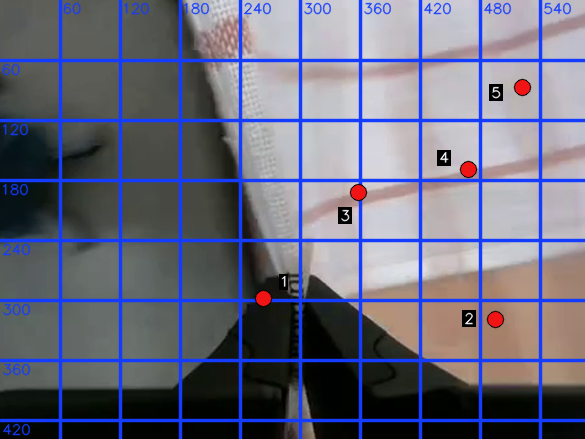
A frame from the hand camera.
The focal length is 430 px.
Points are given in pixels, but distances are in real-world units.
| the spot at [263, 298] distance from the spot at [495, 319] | 20 cm. |
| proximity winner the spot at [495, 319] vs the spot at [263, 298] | The spot at [263, 298]. |
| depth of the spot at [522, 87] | 24 cm. |
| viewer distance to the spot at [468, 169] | 24 cm. |
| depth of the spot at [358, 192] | 25 cm. |
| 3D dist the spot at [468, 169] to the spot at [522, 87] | 5 cm. |
